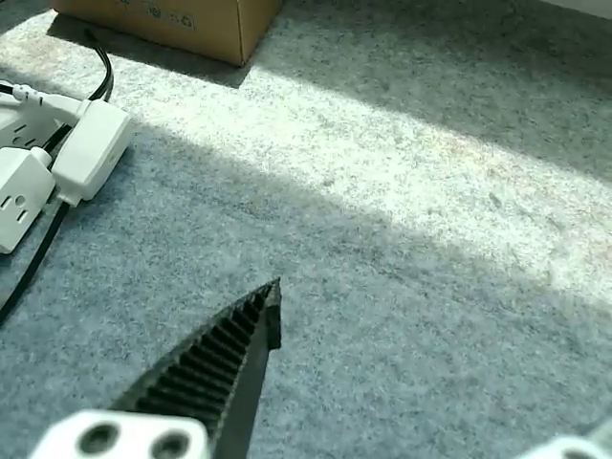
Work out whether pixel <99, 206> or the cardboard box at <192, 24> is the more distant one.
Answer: the cardboard box at <192, 24>
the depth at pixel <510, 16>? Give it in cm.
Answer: 34.5 centimetres
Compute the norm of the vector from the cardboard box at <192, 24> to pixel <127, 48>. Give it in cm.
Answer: 5.4 centimetres
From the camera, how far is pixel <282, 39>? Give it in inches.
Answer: 12.3 inches
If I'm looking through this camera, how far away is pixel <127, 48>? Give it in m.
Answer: 0.298 metres
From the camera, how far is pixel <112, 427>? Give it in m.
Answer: 0.071 metres
